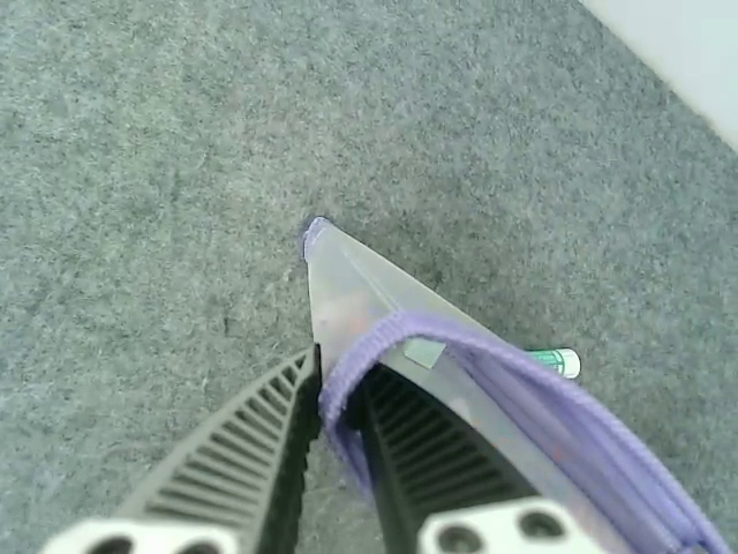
1. What's the depth to the surface at (586, 234) (millimetres)? Roughly is fine. Answer in a sentence.
The camera sees the surface at (586, 234) at a depth of 304 millimetres.
2. Give me the direct distance from the surface at (181, 61) to the surface at (226, 353). Use millimetres. Roughly is fine. Answer in a sentence.
The actual distance between the surface at (181, 61) and the surface at (226, 353) is close to 138 millimetres.
3. How far is the surface at (226, 353) from where the picture was taken (millimetres)? Roughly is fine. Answer in a sentence.
From the viewpoint of this photo, the surface at (226, 353) is 261 millimetres away.
